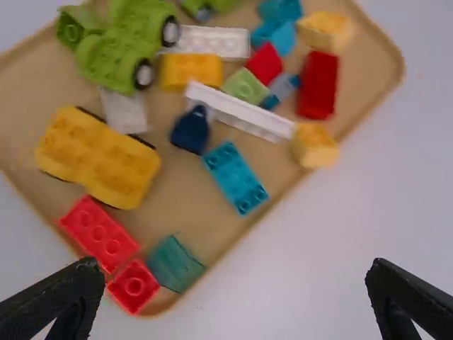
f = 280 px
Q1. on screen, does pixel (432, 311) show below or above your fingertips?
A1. below

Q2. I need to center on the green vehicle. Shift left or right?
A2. left

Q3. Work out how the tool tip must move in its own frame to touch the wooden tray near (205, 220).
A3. 1.0 inches left, 3.1 inches down and 5.5 inches forward

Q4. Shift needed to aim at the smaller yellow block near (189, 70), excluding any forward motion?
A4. 1.6 inches left and 1.8 inches up

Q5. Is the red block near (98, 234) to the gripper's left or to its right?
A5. left

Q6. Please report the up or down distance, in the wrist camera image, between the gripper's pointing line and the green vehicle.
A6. 2.4 inches up

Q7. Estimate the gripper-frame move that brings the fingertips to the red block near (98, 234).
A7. 4.4 inches left, 2.9 inches down and 4.5 inches forward

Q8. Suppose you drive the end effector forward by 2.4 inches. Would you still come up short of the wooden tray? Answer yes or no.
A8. yes

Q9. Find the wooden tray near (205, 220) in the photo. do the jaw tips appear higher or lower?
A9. lower

